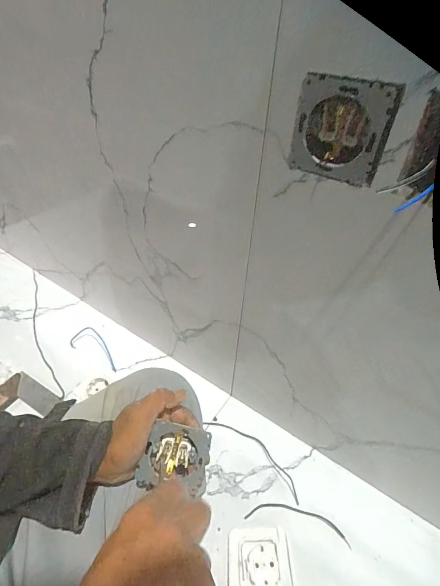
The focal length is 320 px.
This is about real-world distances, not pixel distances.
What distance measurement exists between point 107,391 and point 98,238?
447mm

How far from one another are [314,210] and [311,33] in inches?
6.28

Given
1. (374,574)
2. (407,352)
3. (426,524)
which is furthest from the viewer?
(407,352)

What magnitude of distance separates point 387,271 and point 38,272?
84.6 centimetres

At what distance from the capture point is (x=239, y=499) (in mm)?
479

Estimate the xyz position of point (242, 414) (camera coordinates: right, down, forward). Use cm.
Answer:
(4.0, 22.0, 57.6)

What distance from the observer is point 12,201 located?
0.745m

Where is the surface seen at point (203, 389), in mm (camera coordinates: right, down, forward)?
(-31, 185, 610)

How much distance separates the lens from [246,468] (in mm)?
513

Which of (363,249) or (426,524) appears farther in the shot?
(426,524)

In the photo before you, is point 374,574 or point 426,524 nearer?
point 374,574

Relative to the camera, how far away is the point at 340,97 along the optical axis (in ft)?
0.797

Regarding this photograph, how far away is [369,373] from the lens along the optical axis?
650mm

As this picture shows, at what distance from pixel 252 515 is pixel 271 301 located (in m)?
0.317

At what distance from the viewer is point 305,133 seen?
0.273 meters

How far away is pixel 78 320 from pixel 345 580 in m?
0.655

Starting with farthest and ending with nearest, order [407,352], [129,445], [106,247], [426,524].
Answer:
[106,247], [407,352], [426,524], [129,445]

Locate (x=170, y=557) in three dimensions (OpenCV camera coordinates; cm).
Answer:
(-3.2, 16.8, 20.3)

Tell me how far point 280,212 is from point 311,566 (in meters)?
0.455

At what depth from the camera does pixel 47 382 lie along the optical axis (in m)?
0.600

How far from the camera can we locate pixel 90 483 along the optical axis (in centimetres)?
33.4

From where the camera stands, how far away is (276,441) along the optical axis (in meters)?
0.546

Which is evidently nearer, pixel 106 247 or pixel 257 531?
pixel 257 531
